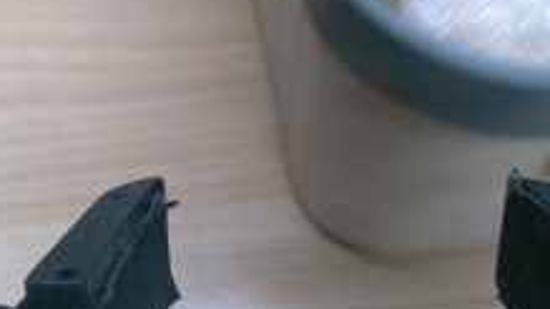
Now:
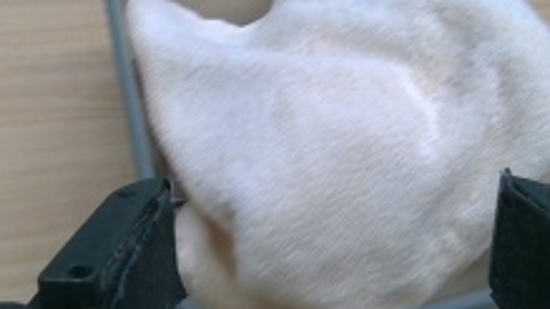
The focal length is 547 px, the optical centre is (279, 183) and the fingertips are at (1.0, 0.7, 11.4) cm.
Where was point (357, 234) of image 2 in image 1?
out of view
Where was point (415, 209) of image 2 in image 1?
out of view
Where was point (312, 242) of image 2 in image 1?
out of view
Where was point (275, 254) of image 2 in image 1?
[461, 7]
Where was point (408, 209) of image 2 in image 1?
out of view
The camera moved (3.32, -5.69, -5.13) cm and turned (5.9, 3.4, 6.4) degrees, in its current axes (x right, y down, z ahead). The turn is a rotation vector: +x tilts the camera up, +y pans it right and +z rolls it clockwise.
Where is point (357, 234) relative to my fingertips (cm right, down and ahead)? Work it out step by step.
In image 1: out of view, so can't triangulate
Estimated depth ≈ 19.5 cm
Right of the camera = (x - centre x) * depth / focal length = (357 - 279) * 19.5 / 547 = 2.8 cm
Down from the camera = (y - centre y) * depth / focal length = (234 - 183) * 19.5 / 547 = 1.8 cm
From the fingertips = (right, down, depth) - fingertips = (2.8, 1.8, 19.5) - (1.0, 0.7, 11.4) = (1.8, 1.1, 8.1) cm
Would closing now pinch that exact spot? no
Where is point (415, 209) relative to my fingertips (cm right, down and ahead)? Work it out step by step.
In image 1: out of view, so can't triangulate
Estimated depth ≈ 19.8 cm
Right of the camera = (x - centre x) * depth / focal length = (415 - 279) * 19.8 / 547 = 4.9 cm
Down from the camera = (y - centre y) * depth / focal length = (209 - 183) * 19.8 / 547 = 0.9 cm
From the fingertips = (right, down, depth) - fingertips = (4.9, 0.9, 19.8) - (1.0, 0.7, 11.4) = (3.9, 0.2, 8.4) cm
Would closing now pinch that exact spot? no
